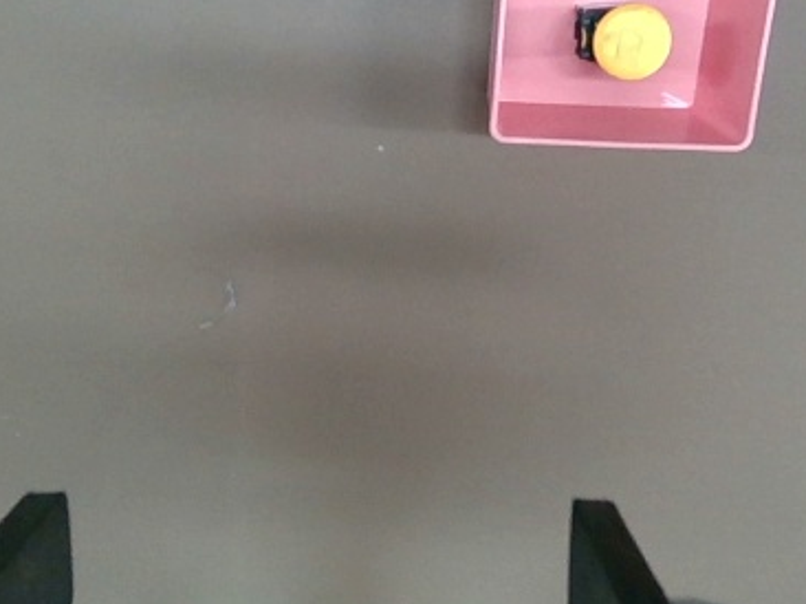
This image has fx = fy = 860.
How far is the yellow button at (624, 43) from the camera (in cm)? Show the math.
Actual span ≈ 3.9 cm
Endpoints: (624, 3), (624, 80)
Span in pixels = 80 - 3 = 77 px
Depth = focal length * actual span / span in pixels = 860 * 3.9 / 77 = 43.6 cm
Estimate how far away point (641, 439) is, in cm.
59.5
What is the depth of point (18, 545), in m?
0.130
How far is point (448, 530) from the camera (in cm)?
61.5
